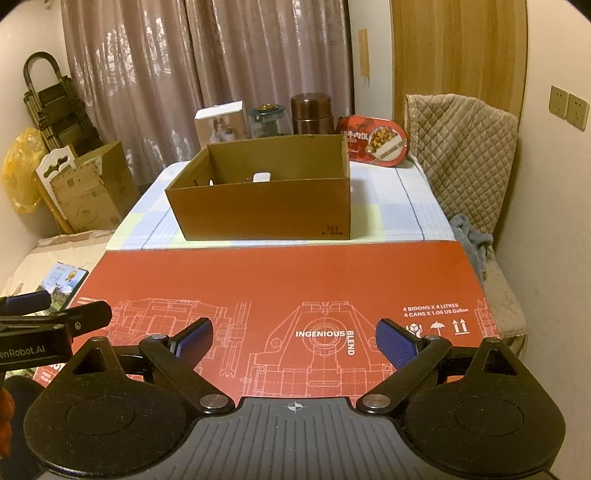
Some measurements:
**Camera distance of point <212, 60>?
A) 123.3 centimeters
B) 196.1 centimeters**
A

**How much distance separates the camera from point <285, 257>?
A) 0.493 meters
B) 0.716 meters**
A

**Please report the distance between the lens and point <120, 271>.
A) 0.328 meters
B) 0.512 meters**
B

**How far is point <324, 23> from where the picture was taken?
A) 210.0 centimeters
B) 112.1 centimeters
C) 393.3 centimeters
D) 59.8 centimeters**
B

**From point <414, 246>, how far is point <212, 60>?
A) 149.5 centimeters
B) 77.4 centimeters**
A

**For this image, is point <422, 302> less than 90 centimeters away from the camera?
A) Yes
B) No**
A

